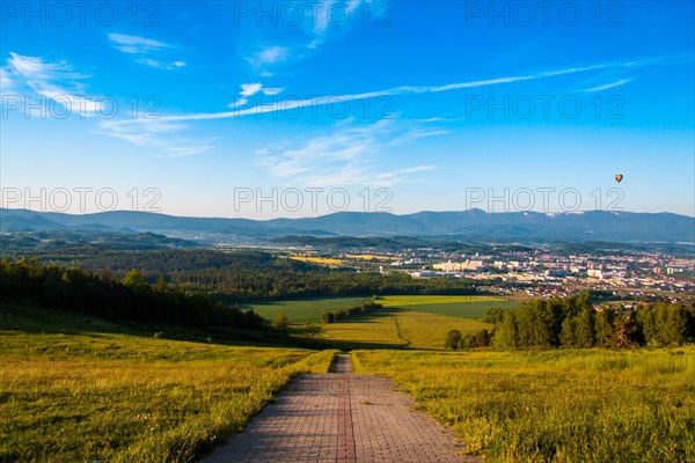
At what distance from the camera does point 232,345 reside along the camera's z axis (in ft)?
132

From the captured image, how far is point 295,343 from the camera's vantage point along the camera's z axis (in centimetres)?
5381

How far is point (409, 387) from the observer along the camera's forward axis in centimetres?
1576

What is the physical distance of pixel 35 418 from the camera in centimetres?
908

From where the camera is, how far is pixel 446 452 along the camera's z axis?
26.3 feet

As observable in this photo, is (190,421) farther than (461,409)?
No

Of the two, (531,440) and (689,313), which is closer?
(531,440)

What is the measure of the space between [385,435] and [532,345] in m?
47.4

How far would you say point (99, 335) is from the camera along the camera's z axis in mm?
35312

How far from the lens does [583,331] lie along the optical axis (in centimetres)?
4728

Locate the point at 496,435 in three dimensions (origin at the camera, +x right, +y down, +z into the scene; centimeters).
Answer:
(261, 358, 819)

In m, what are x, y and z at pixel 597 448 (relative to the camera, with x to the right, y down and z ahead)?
(3.98, 3.46, 7.45)

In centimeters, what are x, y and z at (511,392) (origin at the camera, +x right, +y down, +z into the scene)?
(484, 477, 1380)

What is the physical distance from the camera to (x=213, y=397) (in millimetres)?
12297

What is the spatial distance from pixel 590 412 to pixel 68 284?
53.5 metres

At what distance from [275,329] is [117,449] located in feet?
208

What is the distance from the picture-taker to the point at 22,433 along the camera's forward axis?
8.02m

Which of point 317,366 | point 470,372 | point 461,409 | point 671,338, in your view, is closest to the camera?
point 461,409

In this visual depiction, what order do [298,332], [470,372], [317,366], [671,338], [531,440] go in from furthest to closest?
[298,332]
[671,338]
[317,366]
[470,372]
[531,440]

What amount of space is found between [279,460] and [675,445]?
6.28m

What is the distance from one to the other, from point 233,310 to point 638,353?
2061 inches

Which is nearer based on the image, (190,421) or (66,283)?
(190,421)

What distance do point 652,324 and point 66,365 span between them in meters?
49.2
